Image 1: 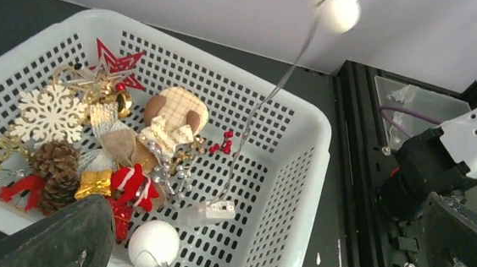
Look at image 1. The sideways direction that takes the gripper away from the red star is right.
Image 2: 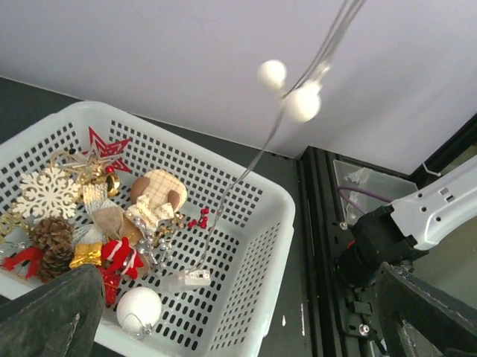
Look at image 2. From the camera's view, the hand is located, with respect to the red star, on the right.
